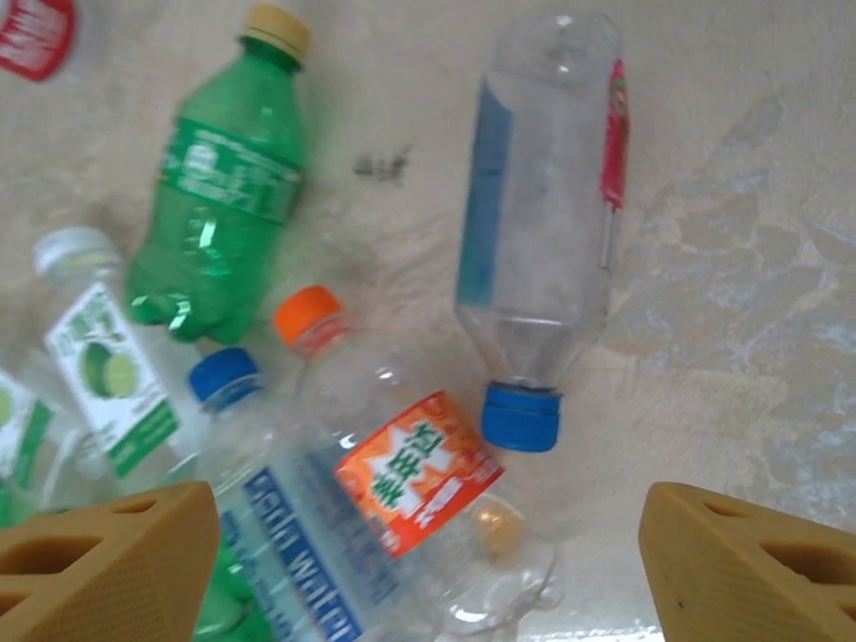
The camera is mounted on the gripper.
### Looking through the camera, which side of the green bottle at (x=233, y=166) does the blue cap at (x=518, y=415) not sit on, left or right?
Left.

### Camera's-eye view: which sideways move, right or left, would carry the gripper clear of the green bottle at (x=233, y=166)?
Right.

